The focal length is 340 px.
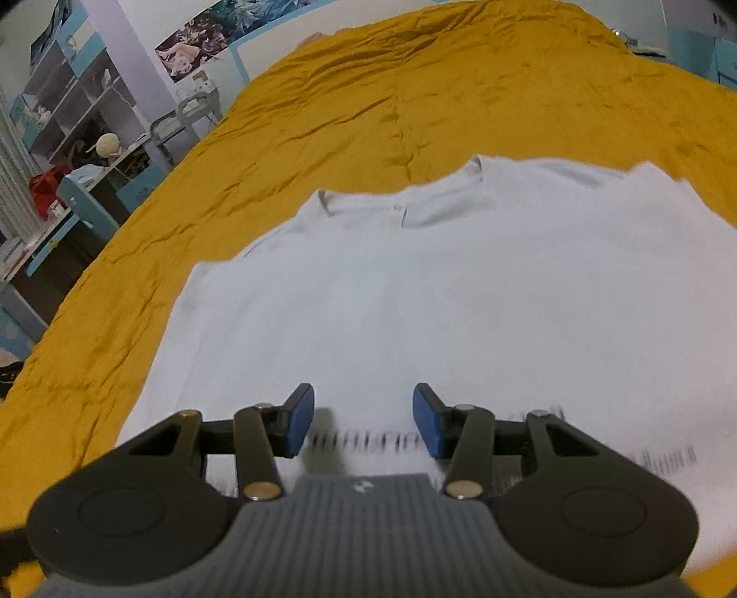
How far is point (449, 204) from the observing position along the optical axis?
234 mm

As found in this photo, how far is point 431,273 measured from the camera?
6.66 inches

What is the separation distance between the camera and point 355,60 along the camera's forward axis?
3.398 ft

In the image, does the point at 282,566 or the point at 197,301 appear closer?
the point at 282,566

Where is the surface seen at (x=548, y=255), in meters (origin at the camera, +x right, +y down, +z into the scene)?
(0.100, -0.032, 0.174)

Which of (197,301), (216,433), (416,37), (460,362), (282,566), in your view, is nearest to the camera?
(282,566)

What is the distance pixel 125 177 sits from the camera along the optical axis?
160.4 cm

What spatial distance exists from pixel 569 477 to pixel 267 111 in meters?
1.360

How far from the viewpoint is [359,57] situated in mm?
1029

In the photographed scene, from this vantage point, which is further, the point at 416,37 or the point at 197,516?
the point at 416,37

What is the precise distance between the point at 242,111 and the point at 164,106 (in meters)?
1.006

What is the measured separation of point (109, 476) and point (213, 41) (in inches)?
87.82

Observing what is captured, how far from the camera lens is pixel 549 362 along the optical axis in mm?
125

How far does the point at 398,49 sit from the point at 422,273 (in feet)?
4.169

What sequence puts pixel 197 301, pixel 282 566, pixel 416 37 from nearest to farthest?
pixel 282 566, pixel 197 301, pixel 416 37

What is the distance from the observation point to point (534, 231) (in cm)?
18.0

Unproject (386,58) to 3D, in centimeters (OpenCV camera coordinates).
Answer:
(5.8, -92.8, 101.0)

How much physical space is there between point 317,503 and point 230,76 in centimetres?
218.2

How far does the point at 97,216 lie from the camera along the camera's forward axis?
951 mm

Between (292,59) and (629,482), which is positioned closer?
(629,482)

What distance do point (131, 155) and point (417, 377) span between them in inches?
88.24

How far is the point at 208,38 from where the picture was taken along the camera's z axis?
1.350 metres

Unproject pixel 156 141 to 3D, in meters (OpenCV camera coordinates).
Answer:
(-1.144, -0.914, 1.422)
